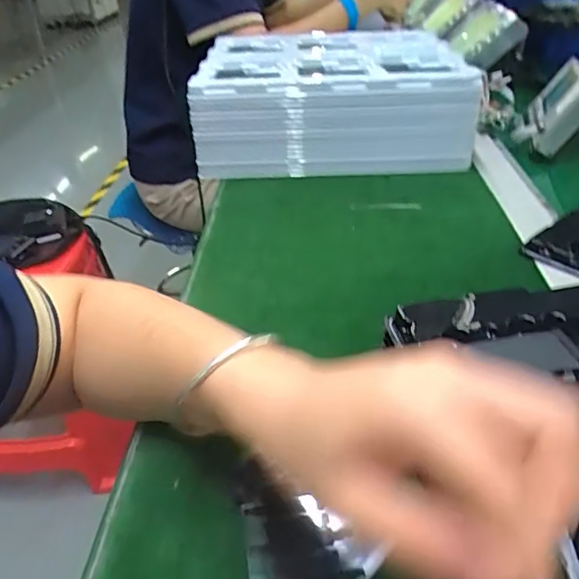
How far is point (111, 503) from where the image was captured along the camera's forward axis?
0.282m

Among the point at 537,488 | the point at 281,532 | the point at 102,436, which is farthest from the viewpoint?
the point at 102,436

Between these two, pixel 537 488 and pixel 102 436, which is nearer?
pixel 537 488

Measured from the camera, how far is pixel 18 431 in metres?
1.051

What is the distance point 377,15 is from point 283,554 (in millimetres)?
1010

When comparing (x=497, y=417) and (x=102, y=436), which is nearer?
(x=497, y=417)

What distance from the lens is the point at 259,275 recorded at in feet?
1.706

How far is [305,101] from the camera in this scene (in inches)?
23.21

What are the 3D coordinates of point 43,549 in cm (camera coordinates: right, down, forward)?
(-49.1, 51.8, 105.5)

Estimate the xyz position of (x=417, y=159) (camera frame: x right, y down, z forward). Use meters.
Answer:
(0.157, -0.159, 0.646)

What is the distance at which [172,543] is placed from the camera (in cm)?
26.8

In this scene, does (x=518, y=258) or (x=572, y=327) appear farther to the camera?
(x=518, y=258)

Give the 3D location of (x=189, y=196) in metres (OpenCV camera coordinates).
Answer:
(-0.216, -0.200, 1.137)

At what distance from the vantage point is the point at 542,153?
620 millimetres

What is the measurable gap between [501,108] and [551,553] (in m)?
0.726

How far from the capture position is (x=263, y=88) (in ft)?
1.949

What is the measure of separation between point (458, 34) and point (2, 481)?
127.7 centimetres

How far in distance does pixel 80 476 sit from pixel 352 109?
918mm

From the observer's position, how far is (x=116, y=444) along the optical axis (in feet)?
3.550

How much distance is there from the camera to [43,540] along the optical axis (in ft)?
3.481

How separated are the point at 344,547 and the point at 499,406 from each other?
0.453 feet

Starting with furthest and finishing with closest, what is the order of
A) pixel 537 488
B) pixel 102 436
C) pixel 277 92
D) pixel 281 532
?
pixel 102 436
pixel 277 92
pixel 281 532
pixel 537 488

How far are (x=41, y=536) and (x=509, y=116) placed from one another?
44.85 inches
